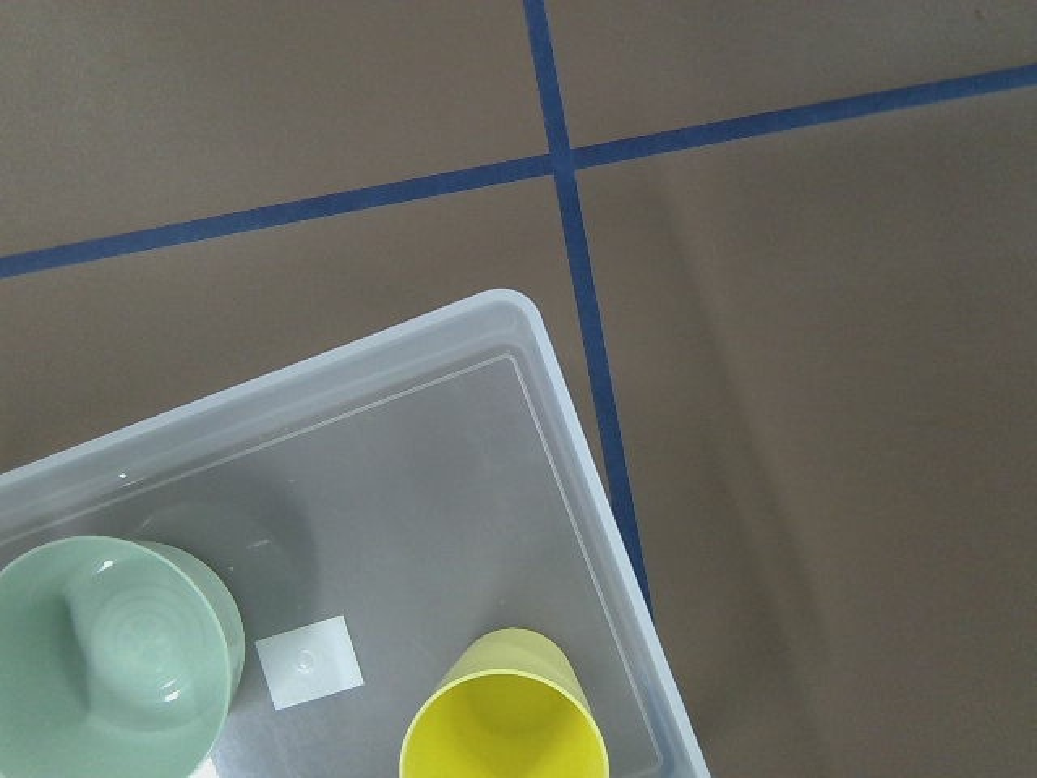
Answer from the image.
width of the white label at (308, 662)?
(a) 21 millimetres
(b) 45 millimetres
(b) 45 millimetres
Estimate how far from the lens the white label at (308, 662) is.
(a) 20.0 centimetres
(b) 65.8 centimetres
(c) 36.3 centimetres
(c) 36.3 centimetres
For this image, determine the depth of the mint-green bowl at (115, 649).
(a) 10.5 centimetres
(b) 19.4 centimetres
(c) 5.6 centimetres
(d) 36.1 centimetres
(d) 36.1 centimetres
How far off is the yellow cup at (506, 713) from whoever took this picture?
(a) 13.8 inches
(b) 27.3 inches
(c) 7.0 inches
(a) 13.8 inches
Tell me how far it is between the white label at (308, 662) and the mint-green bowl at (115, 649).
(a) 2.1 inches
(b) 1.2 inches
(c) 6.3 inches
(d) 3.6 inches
(d) 3.6 inches
